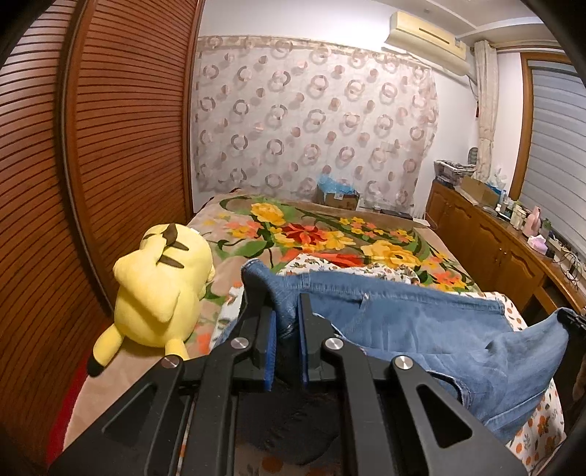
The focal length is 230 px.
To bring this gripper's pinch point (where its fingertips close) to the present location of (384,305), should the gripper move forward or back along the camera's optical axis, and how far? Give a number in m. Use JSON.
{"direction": "forward", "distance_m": 0.192}

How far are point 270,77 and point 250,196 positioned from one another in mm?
1116

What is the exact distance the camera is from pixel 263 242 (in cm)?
92.9

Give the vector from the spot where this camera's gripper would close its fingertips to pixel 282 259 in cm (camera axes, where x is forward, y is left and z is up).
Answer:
(73.1, 1.2, -1.4)

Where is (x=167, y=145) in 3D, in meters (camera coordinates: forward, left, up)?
(0.811, 0.506, 0.432)

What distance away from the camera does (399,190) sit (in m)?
1.888

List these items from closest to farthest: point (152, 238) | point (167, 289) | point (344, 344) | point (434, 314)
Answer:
point (344, 344) → point (434, 314) → point (167, 289) → point (152, 238)

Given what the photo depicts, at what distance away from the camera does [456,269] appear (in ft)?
3.063

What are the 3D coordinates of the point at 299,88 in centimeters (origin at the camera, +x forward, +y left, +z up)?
(153.4, -10.9, 129.4)

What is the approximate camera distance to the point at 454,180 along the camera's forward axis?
5.059ft

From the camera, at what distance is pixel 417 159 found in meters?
1.710

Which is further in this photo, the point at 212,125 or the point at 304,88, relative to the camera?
the point at 212,125

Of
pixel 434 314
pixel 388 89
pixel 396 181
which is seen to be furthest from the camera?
pixel 396 181

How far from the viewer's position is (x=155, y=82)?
575 mm

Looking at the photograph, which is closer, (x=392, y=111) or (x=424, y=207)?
(x=392, y=111)

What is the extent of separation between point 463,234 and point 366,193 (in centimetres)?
95.7

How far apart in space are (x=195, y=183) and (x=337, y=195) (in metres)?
1.332

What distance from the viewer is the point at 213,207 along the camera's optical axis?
3.808 ft

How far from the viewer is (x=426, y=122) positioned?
1536 millimetres

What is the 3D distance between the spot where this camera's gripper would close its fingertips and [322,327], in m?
0.049

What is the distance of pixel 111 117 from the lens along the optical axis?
43.3 cm

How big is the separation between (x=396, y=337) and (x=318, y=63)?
78.09 inches

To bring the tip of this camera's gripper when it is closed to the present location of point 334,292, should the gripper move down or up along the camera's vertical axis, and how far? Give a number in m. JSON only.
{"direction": "down", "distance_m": 0.036}

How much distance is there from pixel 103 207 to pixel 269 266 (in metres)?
0.595

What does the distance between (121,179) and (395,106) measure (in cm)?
201.0

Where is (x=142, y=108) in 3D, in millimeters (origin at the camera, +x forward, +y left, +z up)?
(564, 501, 481)

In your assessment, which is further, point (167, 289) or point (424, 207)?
point (424, 207)
